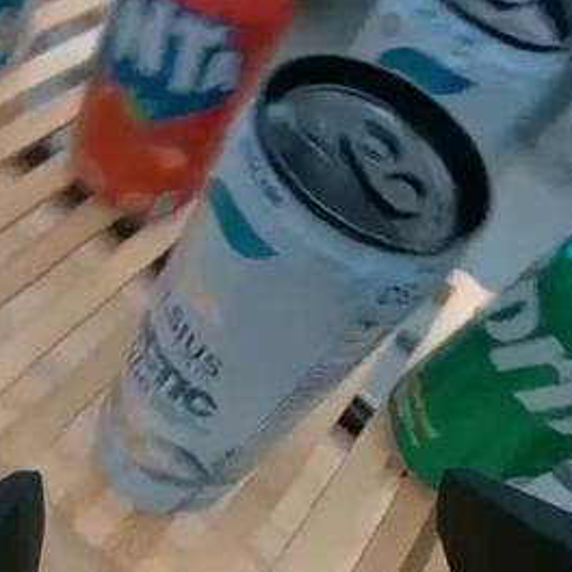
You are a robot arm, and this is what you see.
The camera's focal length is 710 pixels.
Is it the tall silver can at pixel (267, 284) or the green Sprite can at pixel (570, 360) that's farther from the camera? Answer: the green Sprite can
